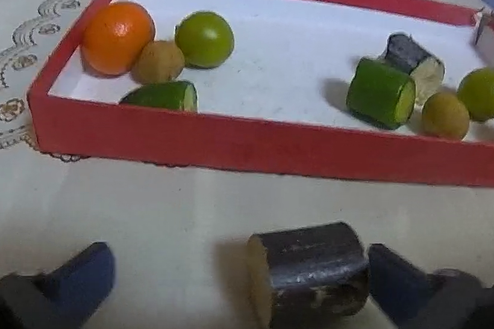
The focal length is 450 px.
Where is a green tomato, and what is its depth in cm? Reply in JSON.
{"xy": [486, 94], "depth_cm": 25.8}
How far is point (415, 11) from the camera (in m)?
0.350
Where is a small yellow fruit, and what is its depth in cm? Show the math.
Pixel: (161, 61)
Edge pixels: (134, 64), (184, 59)
Size in pixels = sqrt((184 - 134)^2 + (64 - 59)^2) = 50 px
Real size ≈ 2.8 cm
Depth = focal length * real size / size in pixels = 450 * 2.8 / 50 = 25.2 cm
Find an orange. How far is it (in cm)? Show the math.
Pixel: (121, 29)
Edge pixels: (91, 67), (139, 5)
Size in pixels = sqrt((139 - 91)^2 + (67 - 5)^2) = 78 px
Real size ≈ 4.5 cm
Depth = focal length * real size / size in pixels = 450 * 4.5 / 78 = 26.0 cm
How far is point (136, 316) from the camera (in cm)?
14.7
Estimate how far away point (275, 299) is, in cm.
13.4
